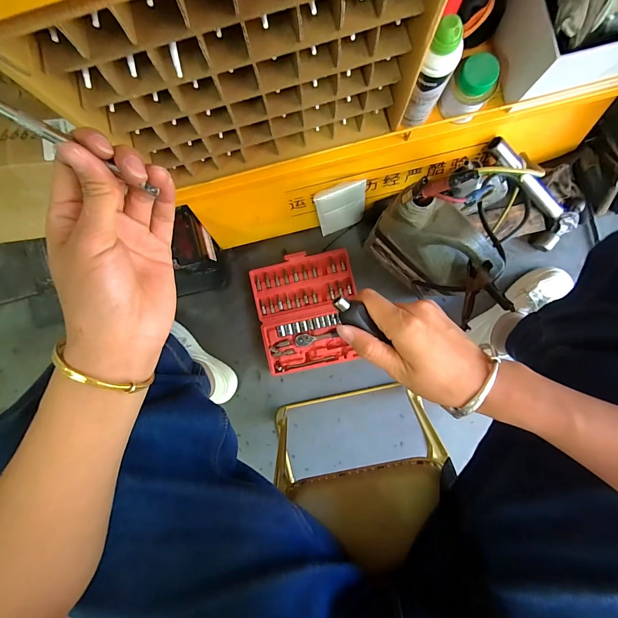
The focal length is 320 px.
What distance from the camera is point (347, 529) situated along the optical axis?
42.5 centimetres

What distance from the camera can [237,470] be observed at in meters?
0.42

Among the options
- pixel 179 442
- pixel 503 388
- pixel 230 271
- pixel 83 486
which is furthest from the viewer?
pixel 230 271

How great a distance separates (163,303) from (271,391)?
0.60m

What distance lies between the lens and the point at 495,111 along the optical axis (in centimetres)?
48.7

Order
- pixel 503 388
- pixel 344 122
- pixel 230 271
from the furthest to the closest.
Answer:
pixel 230 271 → pixel 344 122 → pixel 503 388

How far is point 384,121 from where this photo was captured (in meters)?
0.48

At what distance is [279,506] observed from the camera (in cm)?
38.2

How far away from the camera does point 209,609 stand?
0.923ft

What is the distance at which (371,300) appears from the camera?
24.9 cm

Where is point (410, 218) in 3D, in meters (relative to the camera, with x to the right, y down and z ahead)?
(0.157, -0.140, 0.490)

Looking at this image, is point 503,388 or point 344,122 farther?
point 344,122

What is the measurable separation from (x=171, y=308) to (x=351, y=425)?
0.66m

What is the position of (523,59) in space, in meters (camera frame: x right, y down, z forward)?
(0.288, -0.335, 0.424)

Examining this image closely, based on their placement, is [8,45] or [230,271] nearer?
[8,45]

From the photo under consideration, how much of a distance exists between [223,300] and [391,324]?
0.60m

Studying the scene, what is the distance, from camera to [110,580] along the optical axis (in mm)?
258

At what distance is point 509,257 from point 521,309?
0.15 meters

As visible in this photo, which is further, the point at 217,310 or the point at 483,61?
the point at 217,310

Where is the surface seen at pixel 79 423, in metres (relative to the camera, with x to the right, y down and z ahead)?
(-0.140, 0.070, 0.193)

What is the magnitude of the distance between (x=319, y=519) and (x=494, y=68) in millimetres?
649

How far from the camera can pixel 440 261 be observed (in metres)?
0.53

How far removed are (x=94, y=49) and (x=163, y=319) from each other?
259 mm
